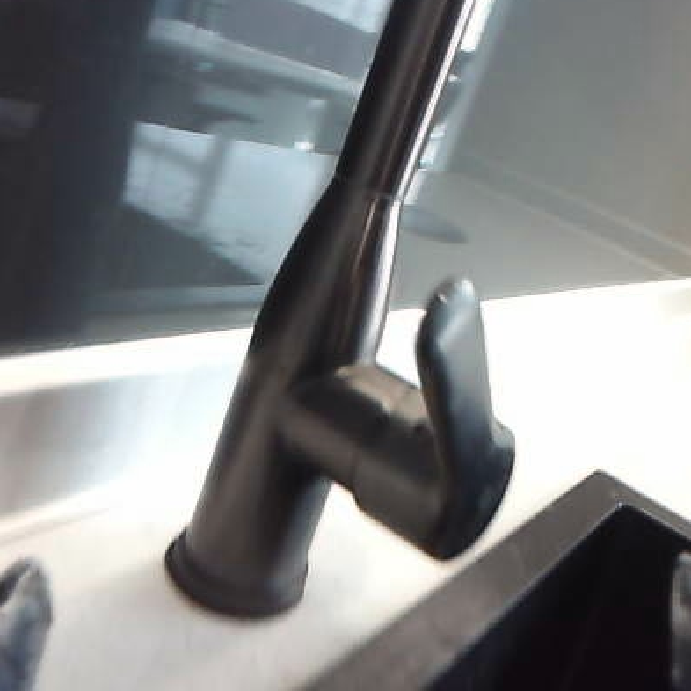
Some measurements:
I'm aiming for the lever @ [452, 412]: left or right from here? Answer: right
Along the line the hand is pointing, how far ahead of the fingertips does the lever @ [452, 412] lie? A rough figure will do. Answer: ~3 inches
